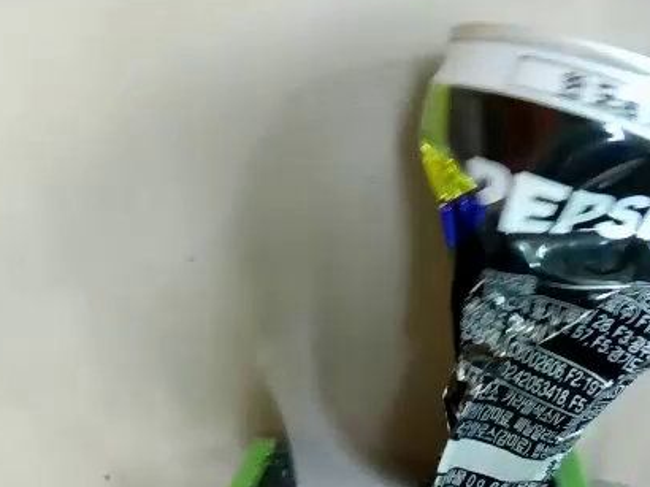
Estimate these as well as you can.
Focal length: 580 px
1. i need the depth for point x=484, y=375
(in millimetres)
Its depth is about 90 mm.
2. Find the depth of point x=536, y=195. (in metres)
Around 0.074 m.
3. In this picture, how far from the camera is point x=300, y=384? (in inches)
About 5.5 in.
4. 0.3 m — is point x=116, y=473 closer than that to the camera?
Yes
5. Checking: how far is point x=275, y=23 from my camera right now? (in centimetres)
Estimated at 11.4 cm.
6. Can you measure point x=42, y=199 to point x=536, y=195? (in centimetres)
It comes to 10.9 cm.
